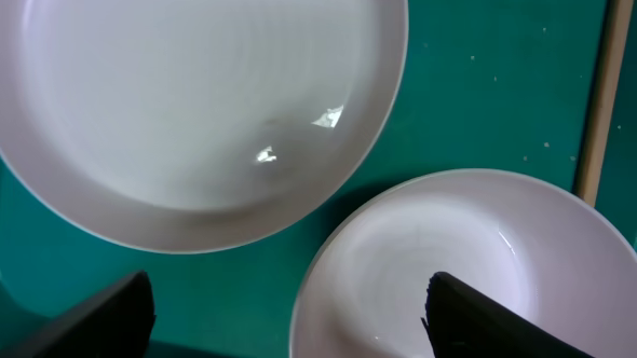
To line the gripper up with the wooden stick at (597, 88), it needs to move 14.4 centimeters to the right.
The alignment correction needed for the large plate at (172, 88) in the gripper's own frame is 5.7 centimeters to the left and 3.3 centimeters up.
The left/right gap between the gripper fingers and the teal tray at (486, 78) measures 9.1 centimeters to the right.
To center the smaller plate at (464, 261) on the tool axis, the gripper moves 8.2 centimeters to the right and 3.9 centimeters down.
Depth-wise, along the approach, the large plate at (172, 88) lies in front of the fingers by 9.6 centimeters.
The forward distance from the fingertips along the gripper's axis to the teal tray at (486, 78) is 9.2 centimeters.
